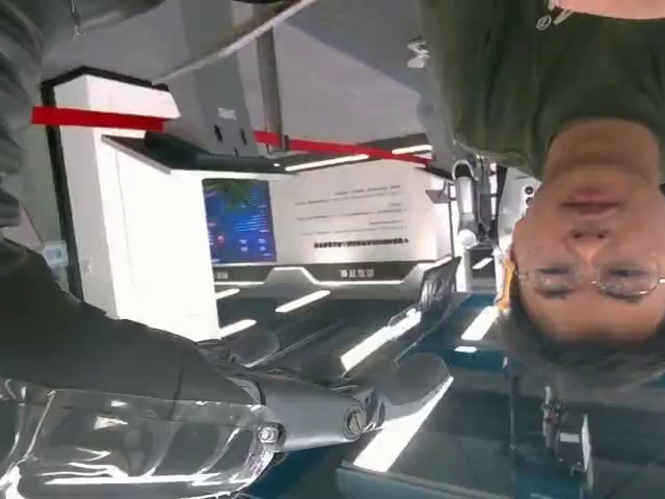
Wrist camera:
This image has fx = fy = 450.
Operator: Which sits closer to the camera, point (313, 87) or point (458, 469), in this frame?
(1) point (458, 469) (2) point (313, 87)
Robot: 1
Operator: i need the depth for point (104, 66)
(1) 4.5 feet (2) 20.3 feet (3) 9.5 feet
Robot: 3
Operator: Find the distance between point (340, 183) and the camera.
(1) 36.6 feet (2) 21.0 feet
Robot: 2
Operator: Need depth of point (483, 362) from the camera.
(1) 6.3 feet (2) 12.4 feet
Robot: 2
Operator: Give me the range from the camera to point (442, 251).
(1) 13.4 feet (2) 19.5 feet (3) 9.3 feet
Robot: 2
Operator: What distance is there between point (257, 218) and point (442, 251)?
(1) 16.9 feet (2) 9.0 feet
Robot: 2
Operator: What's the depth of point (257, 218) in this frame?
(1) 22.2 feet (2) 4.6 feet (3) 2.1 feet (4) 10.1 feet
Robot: 1
